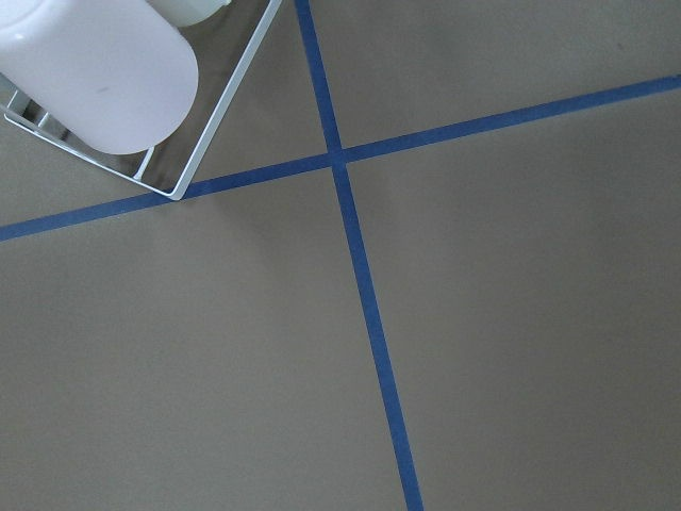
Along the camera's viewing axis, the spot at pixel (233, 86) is 341 millimeters out.
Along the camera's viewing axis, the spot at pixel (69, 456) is 325 millimeters out.
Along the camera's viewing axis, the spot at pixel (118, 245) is 338 millimeters out.
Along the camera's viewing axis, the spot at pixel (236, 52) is 347 millimeters out.
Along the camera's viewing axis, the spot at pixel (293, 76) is 345 millimeters out.
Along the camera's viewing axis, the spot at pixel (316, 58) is 345 millimeters out.
